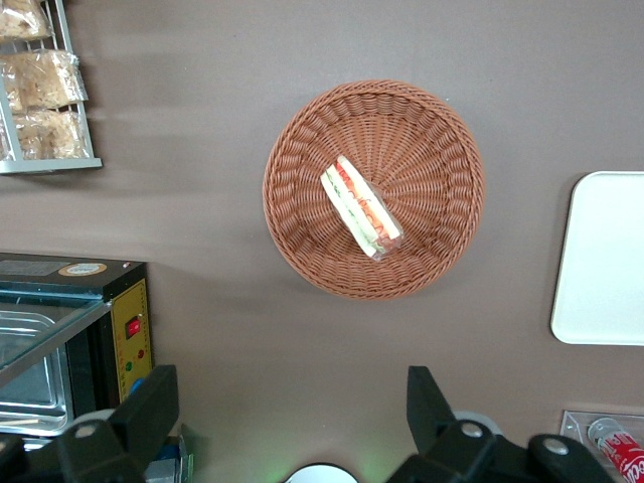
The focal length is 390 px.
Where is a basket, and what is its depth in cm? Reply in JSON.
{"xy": [400, 136], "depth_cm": 53.4}
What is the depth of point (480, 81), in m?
0.526
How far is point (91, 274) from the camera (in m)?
0.546
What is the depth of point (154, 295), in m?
0.634
